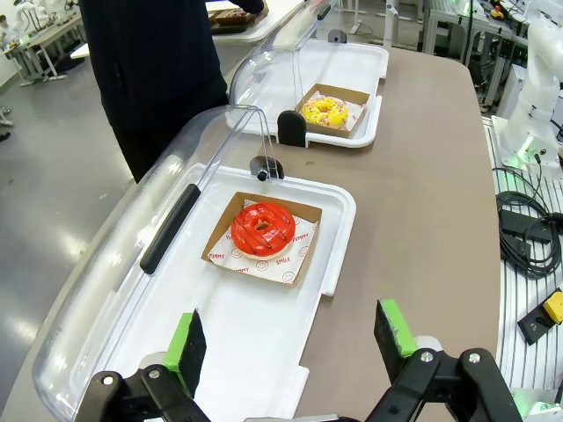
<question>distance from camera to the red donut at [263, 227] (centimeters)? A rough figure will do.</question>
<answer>I'd say 46 centimeters.</answer>
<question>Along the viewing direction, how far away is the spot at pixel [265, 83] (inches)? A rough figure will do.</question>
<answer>It's 22 inches away.</answer>
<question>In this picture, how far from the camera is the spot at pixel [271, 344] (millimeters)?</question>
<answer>It's about 381 millimeters away.</answer>
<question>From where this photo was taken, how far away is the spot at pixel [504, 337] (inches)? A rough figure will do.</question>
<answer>Its depth is about 19 inches.</answer>
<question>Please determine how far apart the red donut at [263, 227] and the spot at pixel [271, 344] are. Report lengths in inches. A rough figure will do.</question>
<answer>7 inches or so.</answer>
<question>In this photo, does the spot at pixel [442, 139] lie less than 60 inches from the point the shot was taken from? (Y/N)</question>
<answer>Y</answer>
